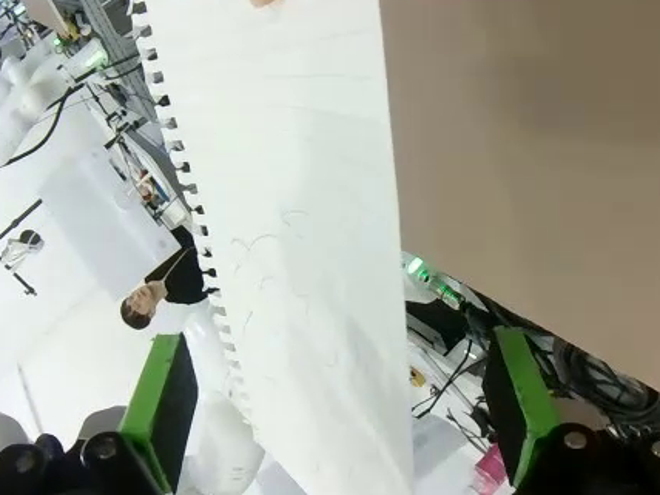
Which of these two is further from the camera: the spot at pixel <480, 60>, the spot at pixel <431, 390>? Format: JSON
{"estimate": "spot at pixel <431, 390>"}
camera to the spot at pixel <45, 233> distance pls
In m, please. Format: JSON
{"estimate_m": 2.260}
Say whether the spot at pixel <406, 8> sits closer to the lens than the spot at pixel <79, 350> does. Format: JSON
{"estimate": true}
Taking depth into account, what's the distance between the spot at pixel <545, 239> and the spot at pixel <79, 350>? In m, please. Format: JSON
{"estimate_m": 2.506}
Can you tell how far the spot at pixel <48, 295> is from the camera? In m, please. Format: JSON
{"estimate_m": 2.342}
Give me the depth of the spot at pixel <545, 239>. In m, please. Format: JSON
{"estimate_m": 0.383}
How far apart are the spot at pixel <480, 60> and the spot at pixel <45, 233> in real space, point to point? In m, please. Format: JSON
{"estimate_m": 2.373}
